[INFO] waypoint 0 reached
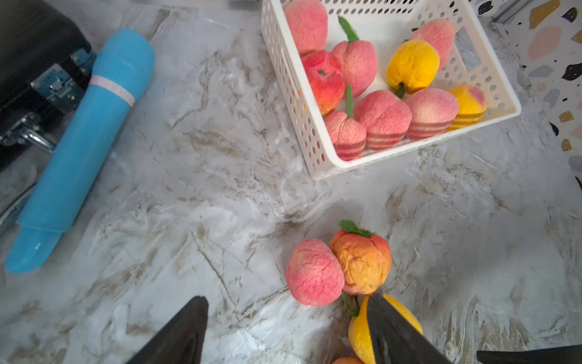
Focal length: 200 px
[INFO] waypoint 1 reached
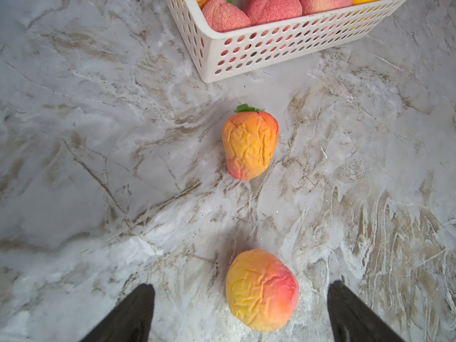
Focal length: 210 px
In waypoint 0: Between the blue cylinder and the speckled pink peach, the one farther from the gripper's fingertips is the blue cylinder.
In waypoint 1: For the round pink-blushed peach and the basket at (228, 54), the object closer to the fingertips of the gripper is the basket.
